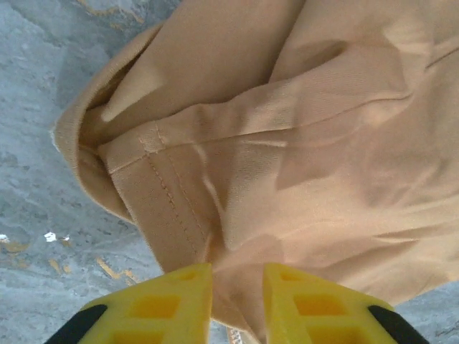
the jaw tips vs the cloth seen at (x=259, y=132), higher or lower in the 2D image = lower
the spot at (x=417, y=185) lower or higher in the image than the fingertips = higher
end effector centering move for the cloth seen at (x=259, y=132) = right: 8 mm, then up: 41 mm
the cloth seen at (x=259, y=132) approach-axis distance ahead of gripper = 29 mm
